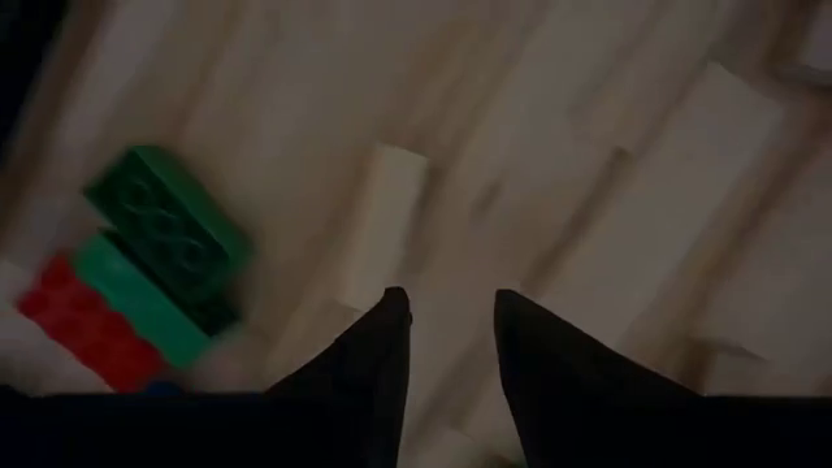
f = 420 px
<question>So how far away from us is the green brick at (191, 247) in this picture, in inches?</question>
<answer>7.1</answer>
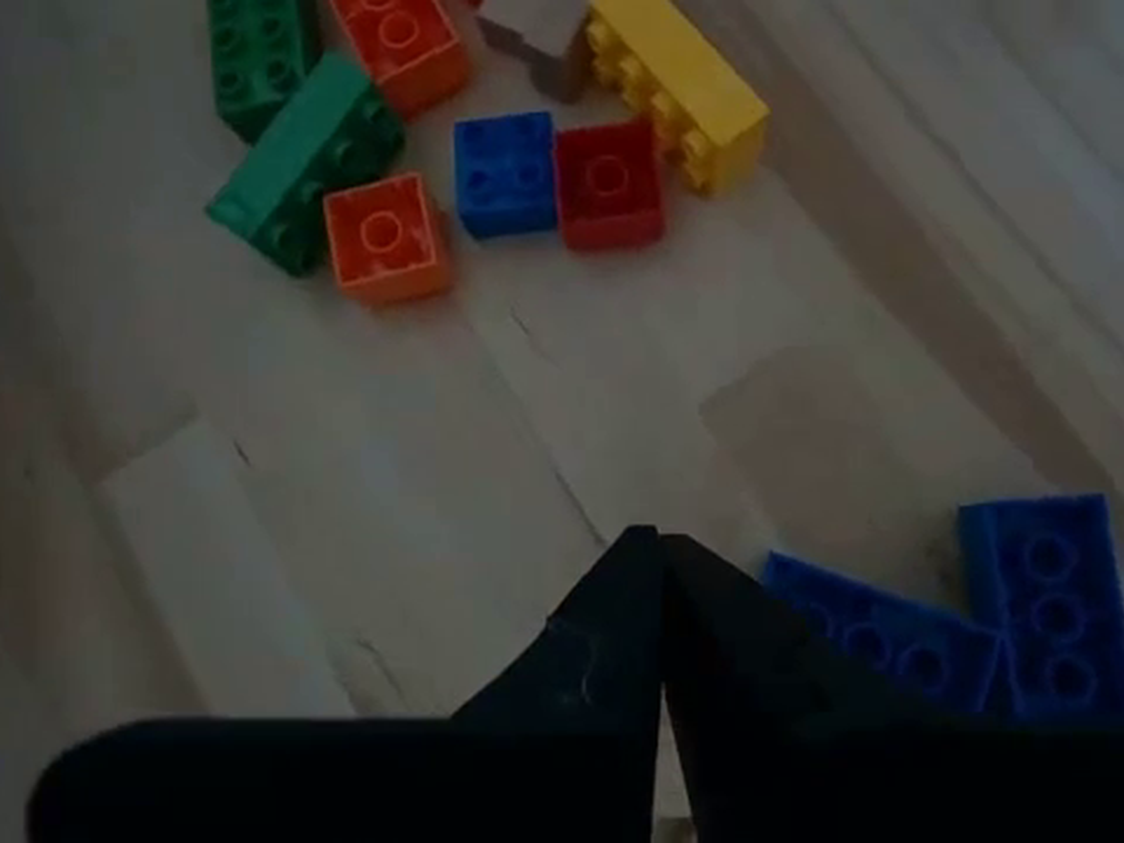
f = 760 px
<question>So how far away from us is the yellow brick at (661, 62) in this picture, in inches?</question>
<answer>8.9</answer>
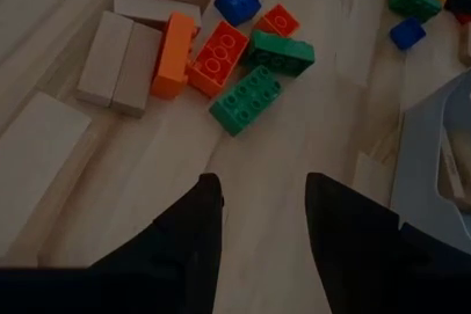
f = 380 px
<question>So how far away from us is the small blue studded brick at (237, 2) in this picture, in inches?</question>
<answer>14.1</answer>
